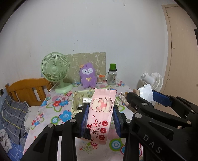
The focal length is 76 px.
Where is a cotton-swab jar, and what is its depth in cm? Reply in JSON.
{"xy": [100, 79], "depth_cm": 69.2}
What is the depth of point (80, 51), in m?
0.623
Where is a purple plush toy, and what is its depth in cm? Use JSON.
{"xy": [87, 75], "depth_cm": 61.8}
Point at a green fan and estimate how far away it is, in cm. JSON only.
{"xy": [55, 73], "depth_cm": 44.4}
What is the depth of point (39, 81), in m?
0.601
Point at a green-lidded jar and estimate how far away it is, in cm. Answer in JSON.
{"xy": [111, 75], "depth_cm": 64.1}
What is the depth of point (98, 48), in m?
0.647
